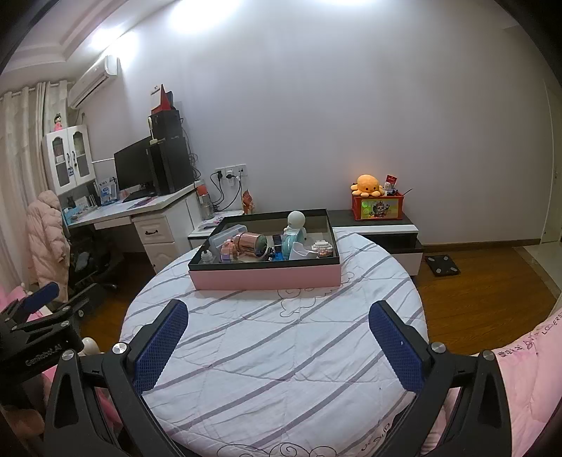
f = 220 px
**Question:** Report the point-to-point distance between the striped worktop at pixel 281,352 and the pink box at pixel 265,278. Answer in meters. Return JSON.
**Answer:** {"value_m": 0.143}

**Question:** Does the point at 264,205 lie farther from the camera than the striped worktop at pixel 281,352? Return JSON.
**Answer:** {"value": true}

**Question:** For this image, determine the depth of the white figurine at pixel 296,221. Answer in meters. Return JSON.
**Answer:** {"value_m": 0.502}

**Question:** Need depth of the pink box at pixel 265,278 from the camera. Answer in meters. Return JSON.
**Answer:** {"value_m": 0.376}

**Question:** distance from camera to the point at 327,191 in meters? Return JSON.
**Answer:** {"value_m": 1.471}

**Question:** the depth at the point at 327,175 in meters? Return JSON.
**Answer:** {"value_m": 1.422}

**Question:** Who's closer to the camera, the point at 294,380 or the point at 120,149? Return JSON.
**Answer:** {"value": "point at 294,380"}

**Question:** Find out if the point at 438,213 is farther than 2.7 metres from the camera
Return JSON.
**Answer:** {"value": false}

